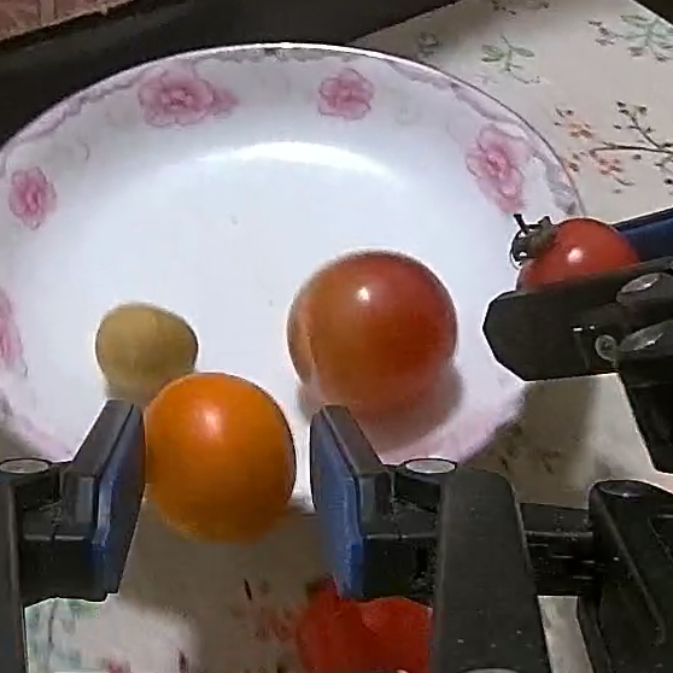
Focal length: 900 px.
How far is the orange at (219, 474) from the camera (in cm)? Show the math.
Physical span ≈ 2.5 cm
Edge pixels: (219, 374), (219, 540)
Apparent span = 540 − 374 = 166 px
Distance from the camera = focal length × physical span / apparent span = 900 × 2.5 / 166 = 13.6 cm
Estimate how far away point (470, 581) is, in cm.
7.7
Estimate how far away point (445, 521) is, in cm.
9.2
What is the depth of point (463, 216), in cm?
26.5
